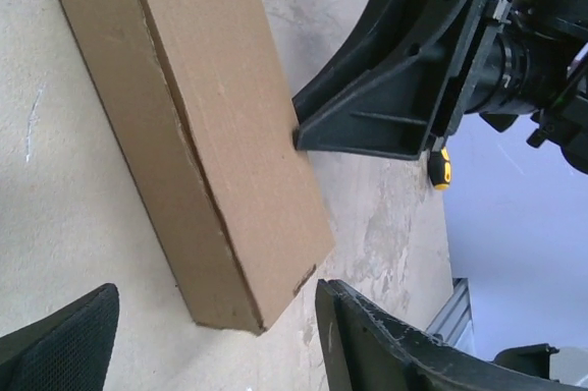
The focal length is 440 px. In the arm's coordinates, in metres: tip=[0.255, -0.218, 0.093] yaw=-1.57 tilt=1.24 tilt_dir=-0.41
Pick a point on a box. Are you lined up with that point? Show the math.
Box: at (169, 28)
Spot straight below the gripper: (88, 292)
Gap right in the picture ~ -0.007 m (as if seen from straight overhead; perspective puts the point's pixel right of the landing spot)
Gap up in the picture ~ 0.107 m
Picture right, in the arm's axes = (cos(yaw), sin(yaw)) = (cos(-1.57), sin(-1.57)) = (0.001, -1.000)
Picture up, in the arm's axes = (-sin(yaw), cos(yaw)) = (1.000, 0.001)
Move = gap right * picture right + gap up * picture up = -0.007 * (0.001, -1.000) + 0.107 * (1.000, 0.001) = (0.107, 0.007) m
Target = tip + move = (0.255, -0.218) + (0.107, 0.007) = (0.362, -0.211) m
Length of the move = sqrt(0.107**2 + 0.007**2) = 0.107 m
Lined up (within 0.02 m)? 0.107 >= 0.02, so no
